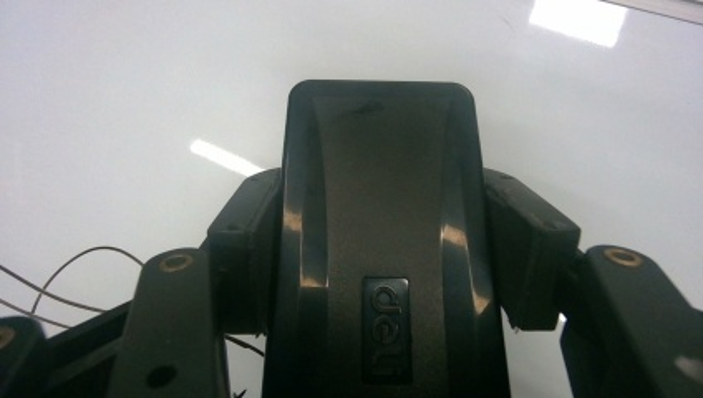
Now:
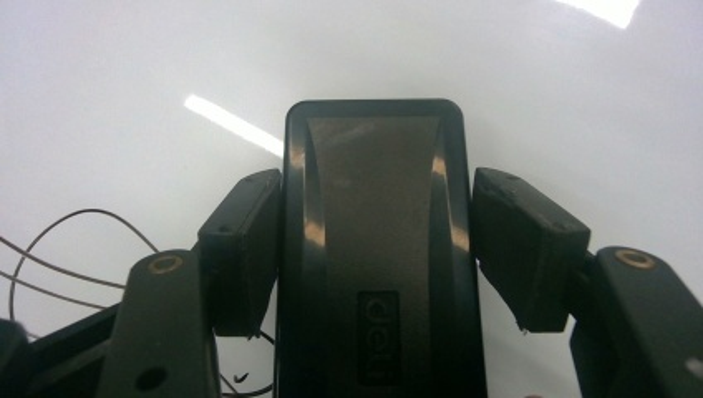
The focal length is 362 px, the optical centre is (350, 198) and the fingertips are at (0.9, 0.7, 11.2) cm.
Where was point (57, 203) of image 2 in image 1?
[70, 243]
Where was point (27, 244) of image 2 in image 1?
[43, 282]
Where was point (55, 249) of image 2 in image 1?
[70, 286]
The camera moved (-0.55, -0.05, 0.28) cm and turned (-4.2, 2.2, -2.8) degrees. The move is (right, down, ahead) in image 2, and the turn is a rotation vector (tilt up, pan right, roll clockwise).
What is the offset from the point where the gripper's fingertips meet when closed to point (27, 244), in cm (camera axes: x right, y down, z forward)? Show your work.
In image 1: (43, 282)
Lens distortion: small
With the camera's turn undone = (43, 282) rotated by (4.2, -2.2, 2.8) degrees = (19, 241)
Parallax in x = 19 - 27 = -8 px, too small to triangulate
Depth by eye ~ 12.9 cm
Right of the camera ~ -11.7 cm
Down from the camera ~ 1.7 cm
From the fingertips = (right, down, depth) - fingertips = (-11.7, 1.7, 12.9) - (0.9, 0.7, 11.2) = (-12.6, 1.0, 1.7) cm
Would the fingertips close on that exact spot? no
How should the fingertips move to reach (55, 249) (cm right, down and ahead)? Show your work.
In image 1: (70, 286)
Lens distortion: small
With the camera's turn undone = (70, 286) rotated by (4.2, -2.2, 2.8) degrees = (48, 246)
Parallax in x = 48 - 55 = -7 px, too small to triangulate
Depth by eye ~ 12.8 cm
Right of the camera ~ -10.6 cm
Down from the camera ~ 1.8 cm
From the fingertips = (right, down, depth) - fingertips = (-10.6, 1.8, 12.8) - (0.9, 0.7, 11.2) = (-11.5, 1.1, 1.6) cm
Would the fingertips close on that exact spot? no
